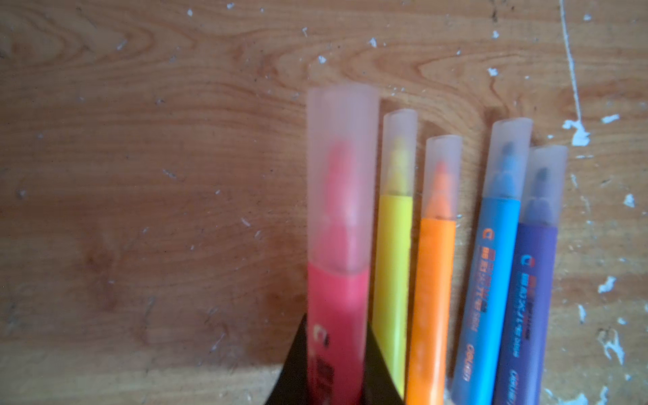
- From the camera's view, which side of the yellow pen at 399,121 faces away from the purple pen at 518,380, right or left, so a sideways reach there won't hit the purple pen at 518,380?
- left
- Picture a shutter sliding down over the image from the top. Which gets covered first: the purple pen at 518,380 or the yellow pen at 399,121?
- the yellow pen
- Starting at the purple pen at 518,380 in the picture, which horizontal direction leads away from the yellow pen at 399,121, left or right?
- right
